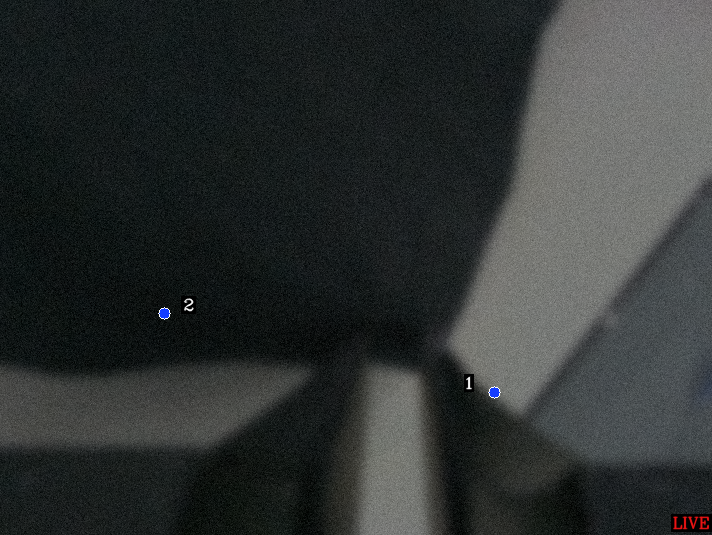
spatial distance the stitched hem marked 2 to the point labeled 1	9.9 centimeters
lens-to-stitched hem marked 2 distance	12.7 centimeters
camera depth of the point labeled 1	17.7 centimeters
